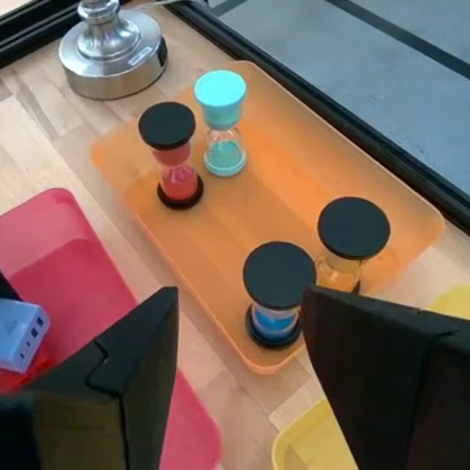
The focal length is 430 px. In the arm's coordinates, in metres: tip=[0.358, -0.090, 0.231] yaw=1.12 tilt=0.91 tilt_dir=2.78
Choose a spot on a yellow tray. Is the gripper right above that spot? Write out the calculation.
Yellow tray: at (310, 448)
Spot straight below the gripper: (258, 427)
Offset right in the picture ≈ 0.037 m
Offset up in the picture ≈ -0.014 m
Picture right, in the arm's axes = (cos(yaw), sin(yaw)) = (cos(1.12), sin(1.12)) = (0.436, 0.900)
Picture up, in the arm's axes = (-sin(yaw), cos(yaw)) = (-0.900, 0.436)
Move = offset right · picture right + offset up · picture up = 0.037 · (0.436, 0.900) + (-0.014) · (-0.900, 0.436) = (0.029, 0.027) m
Target = tip + move = (0.358, -0.090) + (0.029, 0.027) = (0.387, -0.063) m
Length of the move = √(0.029² + 0.027²) = 0.040 m
Lined up (within 0.02 m)? 0.040 ≥ 0.02, so no
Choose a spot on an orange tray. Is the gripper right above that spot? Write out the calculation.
Orange tray: at (257, 208)
Spot straight below the gripper: (258, 427)
Offset right in the picture ≈ 0.012 m
Offset up in the picture ≈ 0.196 m
Picture right, in the arm's axes = (cos(yaw), sin(yaw)) = (cos(1.12), sin(1.12)) = (0.436, 0.900)
Picture up, in the arm's axes = (-sin(yaw), cos(yaw)) = (-0.900, 0.436)
Move = offset right · picture right + offset up · picture up = 0.012 · (0.436, 0.900) + 0.196 · (-0.900, 0.436) = (-0.171, 0.096) m
Target = tip + move = (0.358, -0.090) + (-0.171, 0.096) = (0.187, 0.006) m
Length of the move = √((-0.171)² + 0.096²) = 0.196 m
Lined up (within 0.02 m)? 0.196 ≥ 0.02, so no
